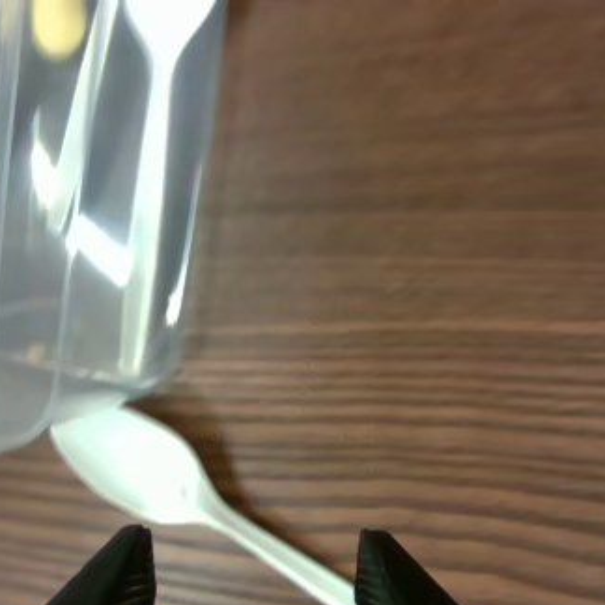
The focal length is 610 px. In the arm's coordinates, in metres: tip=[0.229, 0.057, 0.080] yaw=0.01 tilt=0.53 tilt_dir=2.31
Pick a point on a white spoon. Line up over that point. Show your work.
White spoon: pixel (129, 456)
Spot straight below the gripper: (368, 441)
Gap right in the image ≈ -0.076 m
Gap up in the image ≈ -0.009 m
Image right, in the arm's axes = (cos(yaw), sin(yaw)) = (cos(0.01), sin(0.01)) = (1.000, 0.010)
Image up, in the arm's axes = (-sin(yaw), cos(yaw)) = (-0.010, 1.000)
Move = gap right × image right + gap up × image up = -0.076 × (1.000, 0.010) + (-0.009) × (-0.010, 1.000) = (-0.076, -0.010) m
Goal = tip + move = (0.229, 0.057) + (-0.076, -0.010) = (0.153, 0.047) m
Distance to move = √((-0.076)² + (-0.010)²) = 0.077 m
Lined up already (within 0.02 m)? 0.077 ≥ 0.02, so no
